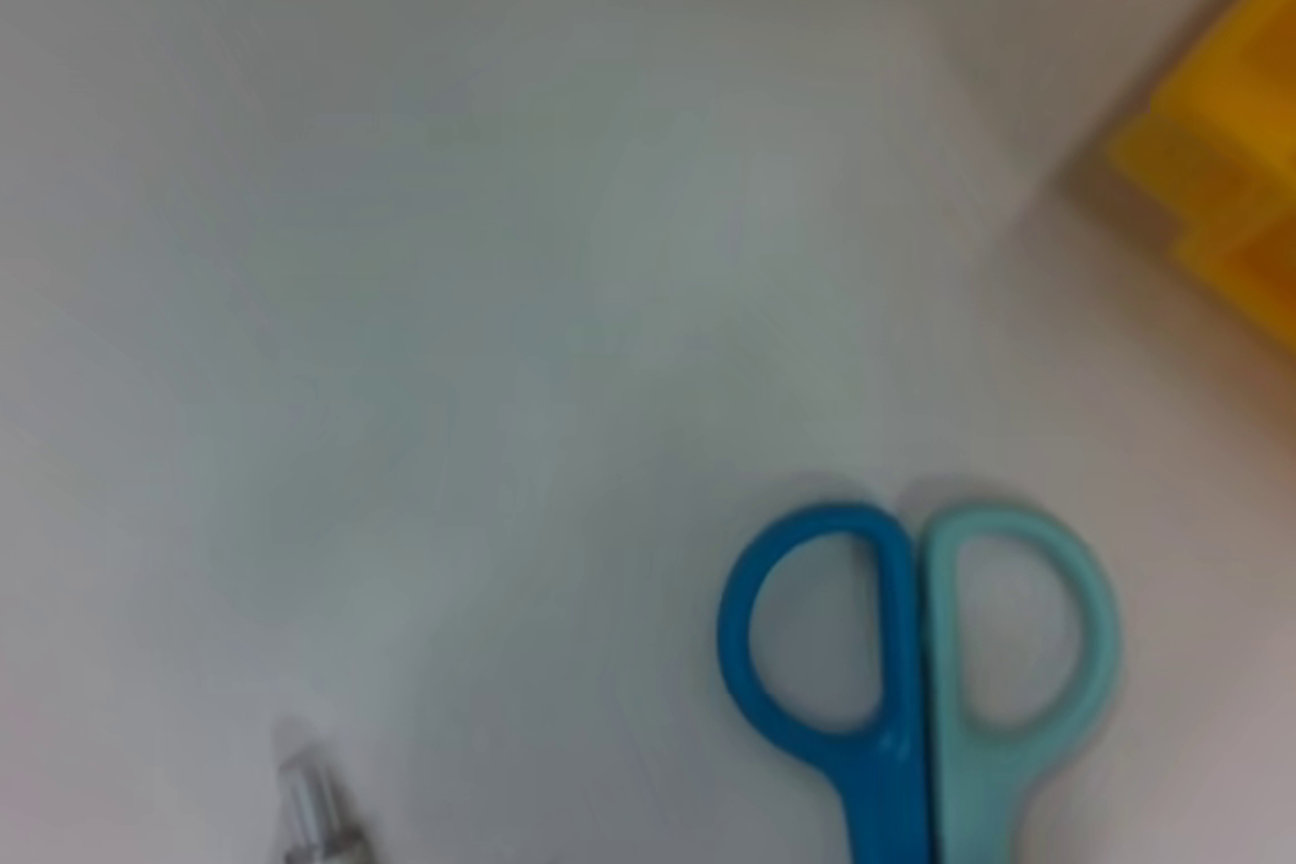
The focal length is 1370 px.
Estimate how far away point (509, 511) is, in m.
0.18
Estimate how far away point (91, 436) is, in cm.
18.5
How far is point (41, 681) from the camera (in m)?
0.18
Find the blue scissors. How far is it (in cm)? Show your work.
Pixel: (936, 781)
Edge pixels: (741, 707), (1104, 707)
Size in the image = 1104 − 741 = 363 px
Actual size ≈ 4.5 cm
Distance = focal length × actual size / size in the image = 1370 × 4.5 / 363 = 17.0 cm
